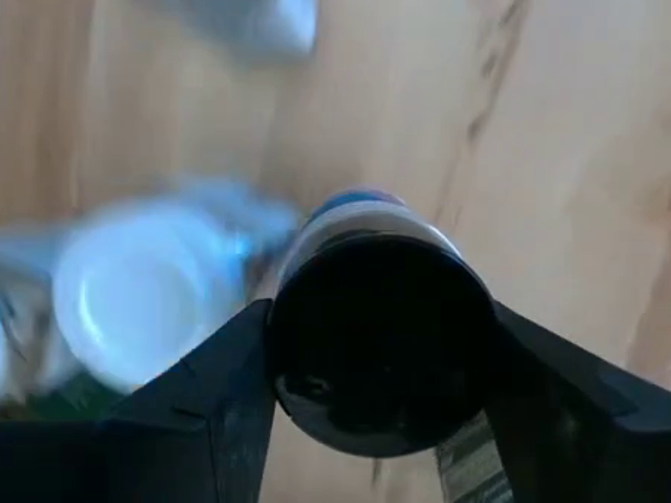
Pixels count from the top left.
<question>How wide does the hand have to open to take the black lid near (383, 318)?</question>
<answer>roughly 4.1 centimeters</answer>
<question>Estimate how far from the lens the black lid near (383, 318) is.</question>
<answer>roughly 8.7 centimeters</answer>
